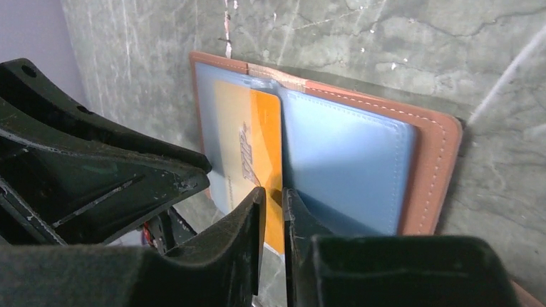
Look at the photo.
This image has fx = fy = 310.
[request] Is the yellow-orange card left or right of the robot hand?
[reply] Left
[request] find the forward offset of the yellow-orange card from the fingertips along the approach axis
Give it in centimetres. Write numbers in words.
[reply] Three centimetres
